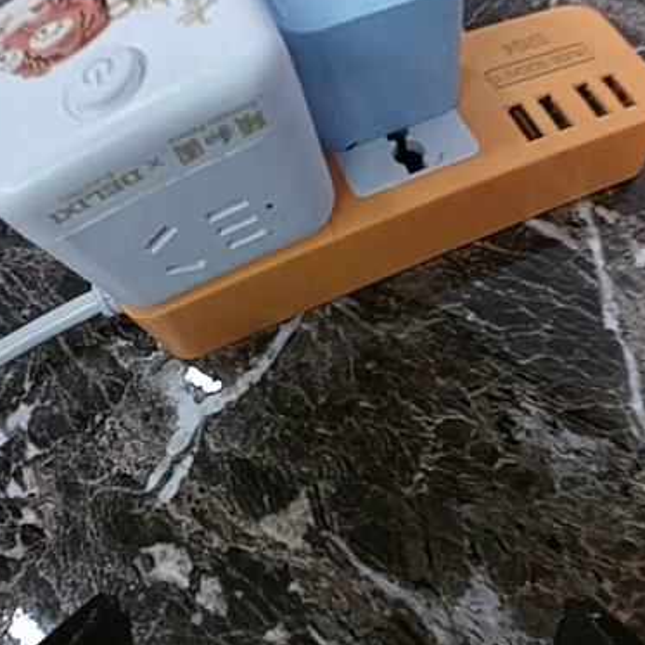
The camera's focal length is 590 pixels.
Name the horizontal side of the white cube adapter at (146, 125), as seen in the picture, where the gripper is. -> Right.
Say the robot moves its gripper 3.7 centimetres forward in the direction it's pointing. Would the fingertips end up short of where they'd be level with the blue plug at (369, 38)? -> Yep.
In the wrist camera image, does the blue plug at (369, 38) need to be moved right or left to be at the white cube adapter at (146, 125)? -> Left.
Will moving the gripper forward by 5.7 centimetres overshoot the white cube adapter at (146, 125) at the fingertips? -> Yep.
